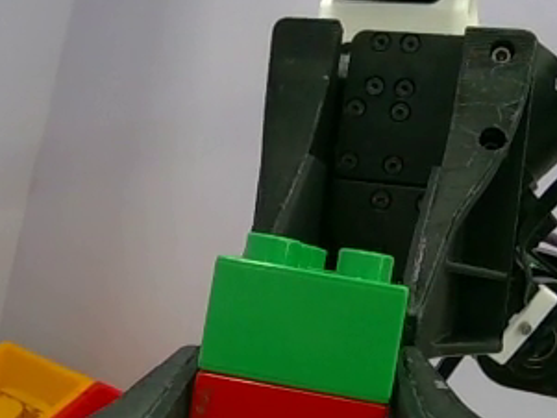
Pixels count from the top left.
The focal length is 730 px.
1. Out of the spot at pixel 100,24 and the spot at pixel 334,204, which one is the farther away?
The spot at pixel 100,24
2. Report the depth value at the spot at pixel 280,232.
18.6cm
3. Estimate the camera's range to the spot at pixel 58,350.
94.7cm
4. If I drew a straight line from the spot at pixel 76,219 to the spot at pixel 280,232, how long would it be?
76.7cm
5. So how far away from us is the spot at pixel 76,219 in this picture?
91.2cm
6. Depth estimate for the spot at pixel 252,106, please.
82.3cm
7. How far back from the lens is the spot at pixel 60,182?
91.1cm
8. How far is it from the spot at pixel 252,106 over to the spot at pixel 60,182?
26.8cm
